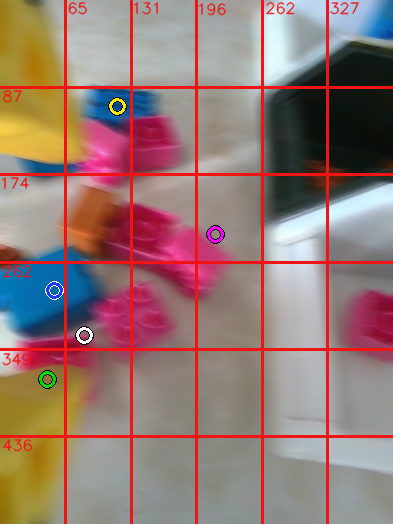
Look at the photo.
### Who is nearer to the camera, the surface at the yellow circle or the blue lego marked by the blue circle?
The blue lego marked by the blue circle sits closer.

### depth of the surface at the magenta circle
I'd estimate 22 centimetres.

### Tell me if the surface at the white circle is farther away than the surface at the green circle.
Yes

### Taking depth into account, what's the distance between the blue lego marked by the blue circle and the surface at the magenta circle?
The distance is about 11 centimetres.

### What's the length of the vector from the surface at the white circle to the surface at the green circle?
That's roughly 7 centimetres.

